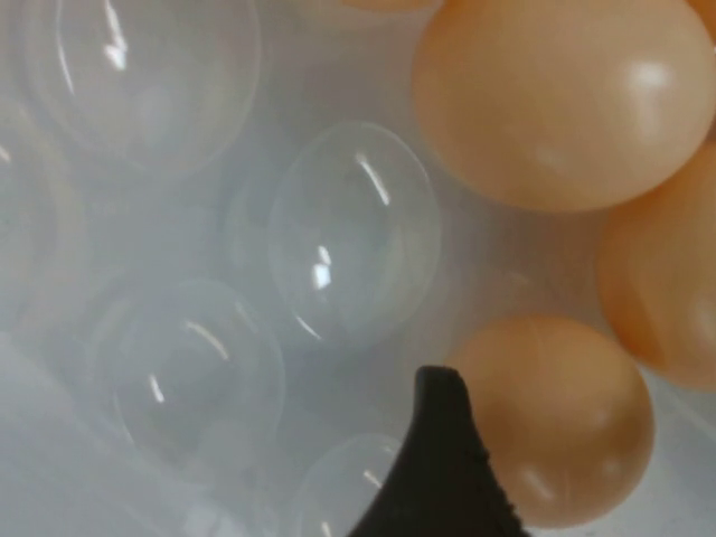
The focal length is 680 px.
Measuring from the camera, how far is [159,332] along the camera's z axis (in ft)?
0.521

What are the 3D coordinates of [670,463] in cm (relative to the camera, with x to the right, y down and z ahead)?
(8.6, 5.3, 19.2)

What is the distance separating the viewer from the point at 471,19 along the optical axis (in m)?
0.103

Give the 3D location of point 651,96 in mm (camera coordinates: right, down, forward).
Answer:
(45, -27, 105)

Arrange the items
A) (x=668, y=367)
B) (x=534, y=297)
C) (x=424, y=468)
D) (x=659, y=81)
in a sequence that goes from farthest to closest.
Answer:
(x=534, y=297), (x=668, y=367), (x=659, y=81), (x=424, y=468)

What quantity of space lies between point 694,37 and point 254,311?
0.339ft

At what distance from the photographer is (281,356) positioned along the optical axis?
6.41 inches

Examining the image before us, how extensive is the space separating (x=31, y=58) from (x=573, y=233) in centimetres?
12.1

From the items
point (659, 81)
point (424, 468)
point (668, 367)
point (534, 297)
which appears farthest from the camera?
point (534, 297)

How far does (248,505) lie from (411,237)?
8.1 cm

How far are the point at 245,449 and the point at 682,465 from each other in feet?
0.403

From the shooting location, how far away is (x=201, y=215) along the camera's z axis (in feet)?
0.496

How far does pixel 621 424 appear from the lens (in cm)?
12.4

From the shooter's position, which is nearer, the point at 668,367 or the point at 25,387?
the point at 668,367

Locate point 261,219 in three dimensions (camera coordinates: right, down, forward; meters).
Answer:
(-0.022, -0.012, 0.152)

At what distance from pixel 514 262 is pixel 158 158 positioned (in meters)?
0.083

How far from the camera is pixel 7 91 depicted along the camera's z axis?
0.139 meters

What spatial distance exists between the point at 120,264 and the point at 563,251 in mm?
100

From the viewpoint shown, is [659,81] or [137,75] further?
[137,75]

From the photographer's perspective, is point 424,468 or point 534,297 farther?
point 534,297

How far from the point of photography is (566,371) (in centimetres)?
12.4

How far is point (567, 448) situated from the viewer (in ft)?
0.396

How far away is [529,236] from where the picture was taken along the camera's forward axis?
15.6cm
